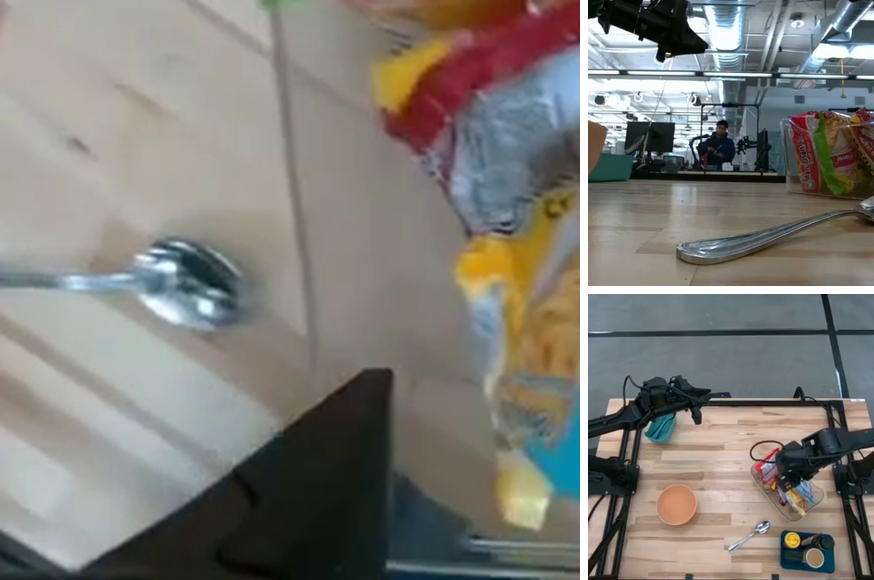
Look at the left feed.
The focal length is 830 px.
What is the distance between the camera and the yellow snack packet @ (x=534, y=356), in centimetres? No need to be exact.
16 cm

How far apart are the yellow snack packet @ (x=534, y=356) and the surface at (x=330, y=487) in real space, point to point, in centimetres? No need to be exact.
9 cm

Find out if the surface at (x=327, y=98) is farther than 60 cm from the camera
nope

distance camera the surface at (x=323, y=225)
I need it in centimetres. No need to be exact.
34 cm

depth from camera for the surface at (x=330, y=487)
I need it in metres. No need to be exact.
0.07 m

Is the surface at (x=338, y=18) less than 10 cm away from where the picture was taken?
nope

